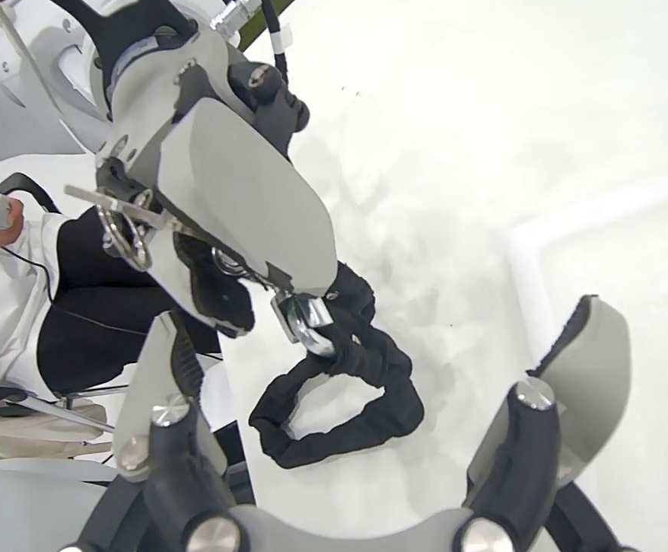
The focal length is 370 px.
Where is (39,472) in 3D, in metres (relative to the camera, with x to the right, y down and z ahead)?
(-0.291, 0.192, 0.349)

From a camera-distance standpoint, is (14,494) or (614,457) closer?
(614,457)

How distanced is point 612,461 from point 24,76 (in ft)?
1.320

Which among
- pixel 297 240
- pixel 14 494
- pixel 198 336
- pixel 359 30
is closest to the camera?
pixel 297 240

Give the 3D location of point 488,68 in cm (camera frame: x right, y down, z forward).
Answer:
(12.7, -17.5, 30.0)

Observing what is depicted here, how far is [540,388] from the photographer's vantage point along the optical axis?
0.075m

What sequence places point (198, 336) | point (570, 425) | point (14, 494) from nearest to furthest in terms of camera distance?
point (570, 425)
point (14, 494)
point (198, 336)

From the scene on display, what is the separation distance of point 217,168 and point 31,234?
88.2 centimetres

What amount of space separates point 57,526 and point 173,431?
374 mm

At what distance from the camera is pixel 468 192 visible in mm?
281

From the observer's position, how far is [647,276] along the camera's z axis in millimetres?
173

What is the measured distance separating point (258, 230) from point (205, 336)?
0.697 meters

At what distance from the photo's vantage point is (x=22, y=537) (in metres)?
0.286

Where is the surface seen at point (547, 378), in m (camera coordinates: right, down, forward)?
(0.047, 0.023, 0.077)

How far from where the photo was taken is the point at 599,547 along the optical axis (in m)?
0.065

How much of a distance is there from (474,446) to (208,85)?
242 mm

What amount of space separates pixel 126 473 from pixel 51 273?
2.679 ft

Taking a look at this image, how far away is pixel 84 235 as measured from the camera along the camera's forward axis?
761mm

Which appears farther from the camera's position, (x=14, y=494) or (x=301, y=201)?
(x=14, y=494)

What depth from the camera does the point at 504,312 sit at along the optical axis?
0.789 ft

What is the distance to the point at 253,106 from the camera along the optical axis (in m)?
0.122

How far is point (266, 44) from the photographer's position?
19.78 inches

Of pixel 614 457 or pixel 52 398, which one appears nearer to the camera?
pixel 614 457
